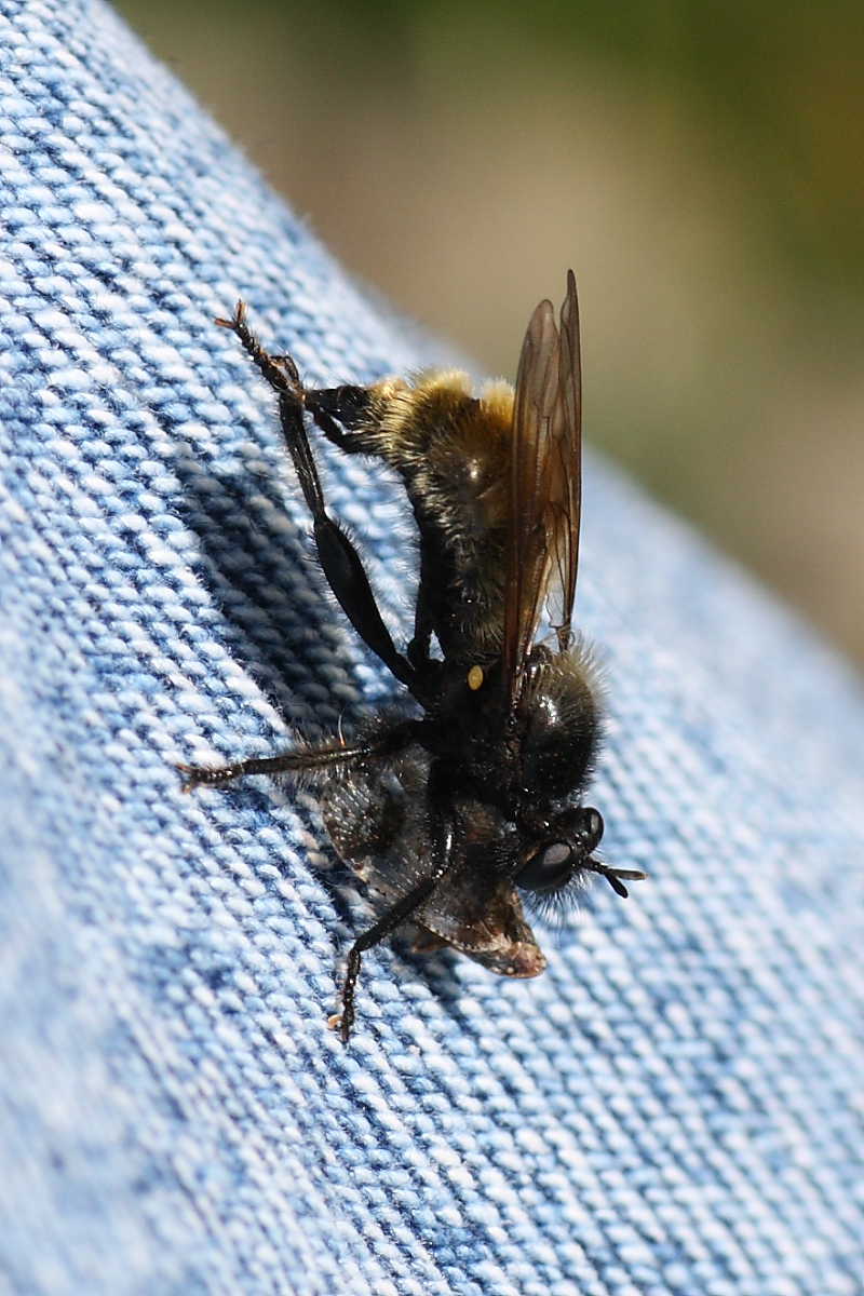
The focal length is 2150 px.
The distance from the camera to the robber fly at (486, 665) is 0.075 meters.
